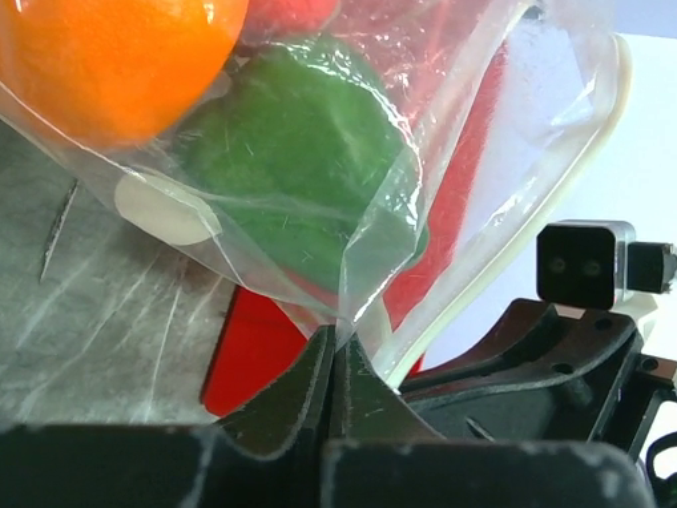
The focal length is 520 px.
What's the distance between point (252, 99) and point (101, 48)? [inches] Answer: Approx. 1.6 inches.
What's the distance between point (455, 371) and point (273, 123)? [inches] Answer: Approx. 4.3 inches.
What's the distance between point (499, 400) and point (648, 99)? [inches] Answer: Approx. 30.5 inches.
depth of point (455, 371)
[inches] Answer: Approx. 7.4 inches.
